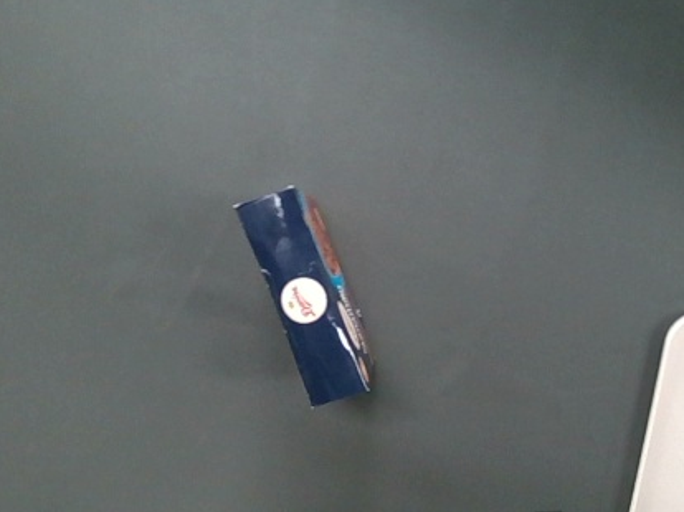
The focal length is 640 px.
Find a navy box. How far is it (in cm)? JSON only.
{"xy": [281, 222], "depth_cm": 45.2}
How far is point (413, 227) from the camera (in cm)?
57.0
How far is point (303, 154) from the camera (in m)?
0.564
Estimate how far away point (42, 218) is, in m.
0.567
